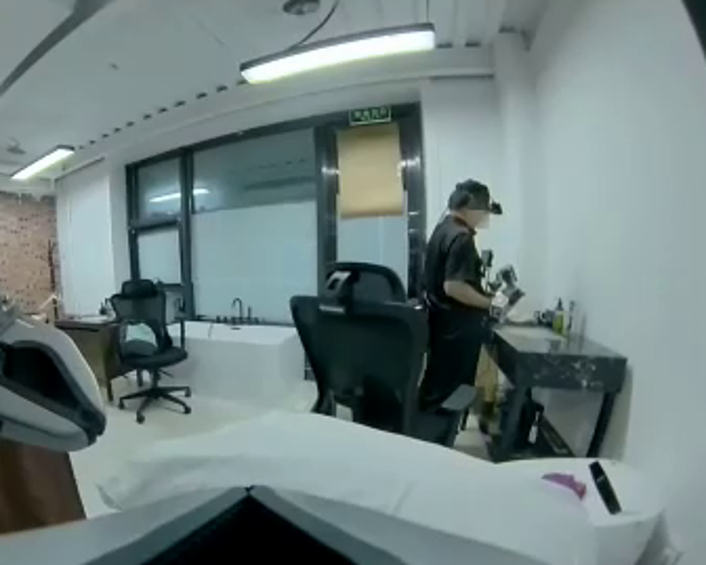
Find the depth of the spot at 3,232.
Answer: 2.48 m
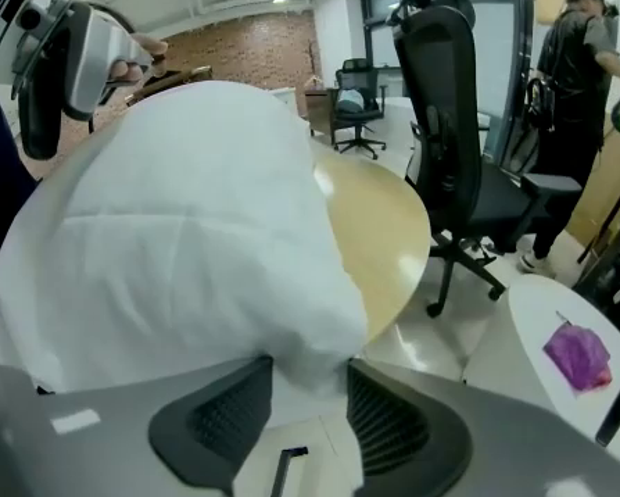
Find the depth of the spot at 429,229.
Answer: 0.28 m
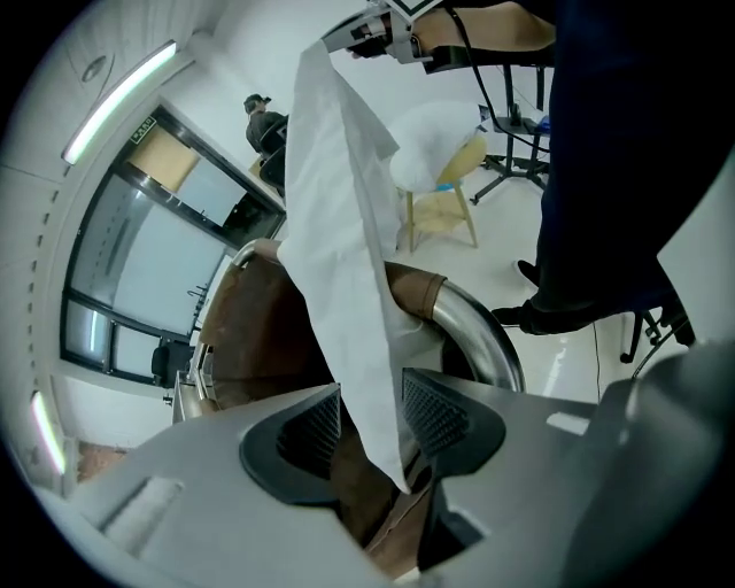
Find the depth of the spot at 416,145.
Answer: 0.48 m
